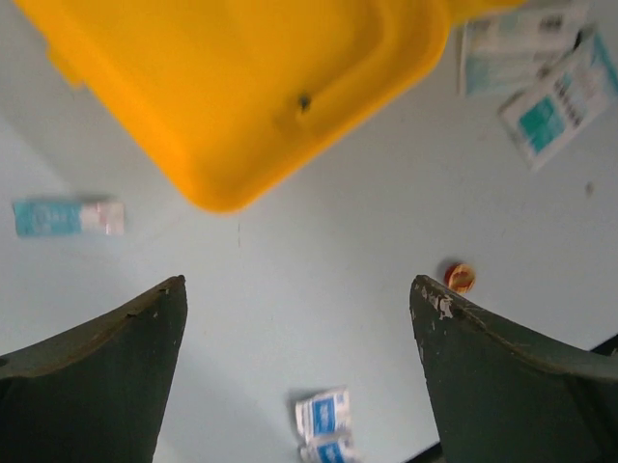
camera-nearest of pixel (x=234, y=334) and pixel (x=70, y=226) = pixel (x=70, y=226)
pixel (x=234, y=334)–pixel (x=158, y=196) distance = 124 millimetres
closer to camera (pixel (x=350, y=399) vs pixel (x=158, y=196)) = pixel (x=158, y=196)
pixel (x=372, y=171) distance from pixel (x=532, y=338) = 246 millimetres
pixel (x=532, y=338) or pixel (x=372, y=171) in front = pixel (x=532, y=338)
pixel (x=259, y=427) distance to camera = 357 millimetres
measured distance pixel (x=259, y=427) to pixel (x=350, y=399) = 83 millimetres
